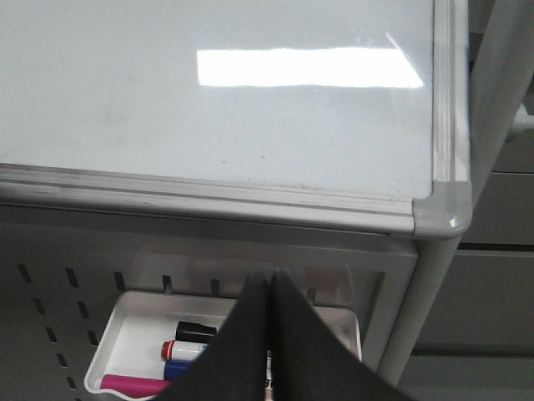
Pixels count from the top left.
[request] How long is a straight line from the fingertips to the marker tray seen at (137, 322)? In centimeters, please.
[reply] 26.2 cm.
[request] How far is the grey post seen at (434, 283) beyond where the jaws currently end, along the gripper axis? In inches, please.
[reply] 6.1 in.
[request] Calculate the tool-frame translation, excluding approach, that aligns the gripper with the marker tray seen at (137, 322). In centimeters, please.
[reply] Left 10.9 cm / down 15.0 cm.
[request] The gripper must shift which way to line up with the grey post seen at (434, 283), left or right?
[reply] Right.
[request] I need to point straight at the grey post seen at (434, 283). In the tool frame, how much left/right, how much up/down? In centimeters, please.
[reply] Right 12.0 cm / down 9.5 cm.
